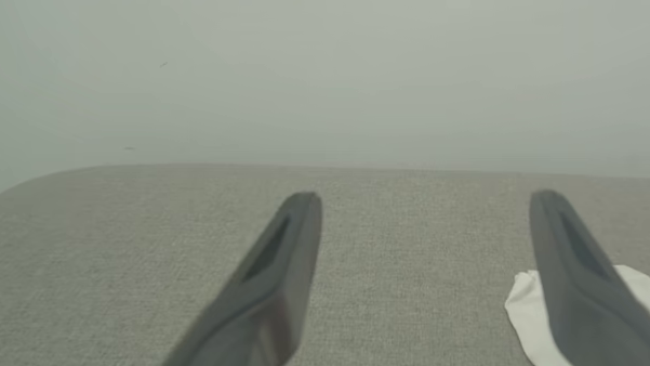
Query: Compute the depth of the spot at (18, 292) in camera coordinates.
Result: 37.0 centimetres
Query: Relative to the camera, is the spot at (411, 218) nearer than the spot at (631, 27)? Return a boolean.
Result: true
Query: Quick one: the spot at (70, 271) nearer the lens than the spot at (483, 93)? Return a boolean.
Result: true
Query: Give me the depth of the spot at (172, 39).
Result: 64.6 centimetres
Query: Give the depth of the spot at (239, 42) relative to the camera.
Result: 63.3 centimetres
